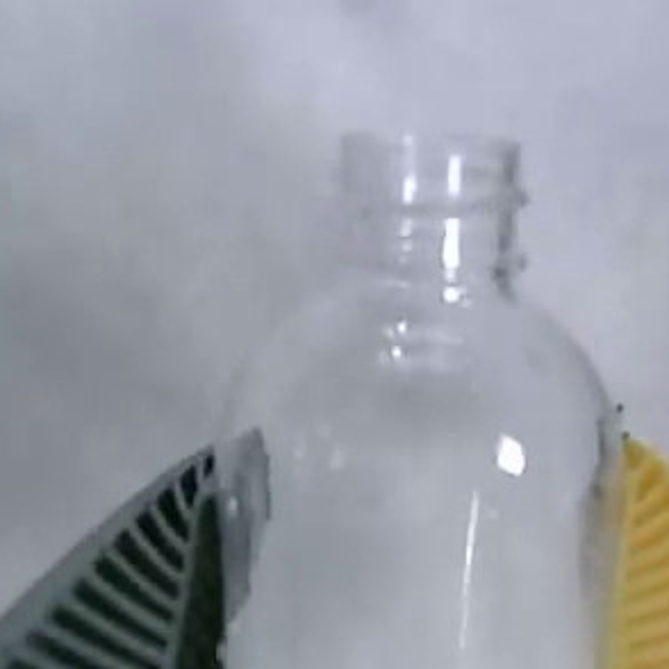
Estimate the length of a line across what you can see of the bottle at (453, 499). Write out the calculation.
Physical span ≈ 4.2 cm
Edges: (268, 493), (596, 505)
Apparent span = √((596 − 268)² + (505 − 493)²) = 328 px
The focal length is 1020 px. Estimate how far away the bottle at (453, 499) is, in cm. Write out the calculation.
Distance = focal length × physical span ÷ apparent span = 1020 × 4.2 ÷ 328 = 13.1 cm
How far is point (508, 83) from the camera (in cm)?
16.0
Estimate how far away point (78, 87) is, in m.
0.152
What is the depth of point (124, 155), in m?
0.152
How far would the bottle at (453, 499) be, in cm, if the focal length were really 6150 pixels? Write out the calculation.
Distance = focal length × physical span ÷ apparent span = 6150 × 4.2 ÷ 328 = 78.8 cm
